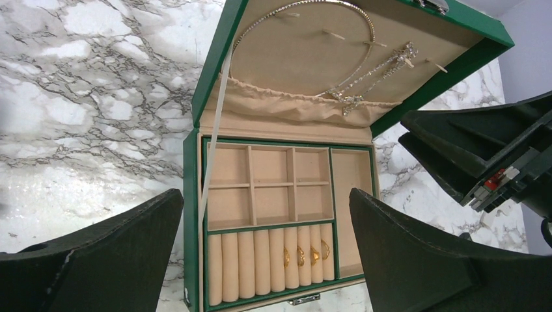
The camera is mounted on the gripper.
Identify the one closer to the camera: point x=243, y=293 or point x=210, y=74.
point x=210, y=74
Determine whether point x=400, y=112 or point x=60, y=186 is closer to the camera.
point x=60, y=186
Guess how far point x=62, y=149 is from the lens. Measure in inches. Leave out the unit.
10.3
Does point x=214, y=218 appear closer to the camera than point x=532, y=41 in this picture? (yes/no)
Yes
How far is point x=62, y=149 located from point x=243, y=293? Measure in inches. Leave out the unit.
8.5
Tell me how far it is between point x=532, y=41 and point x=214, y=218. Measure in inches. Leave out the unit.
33.2
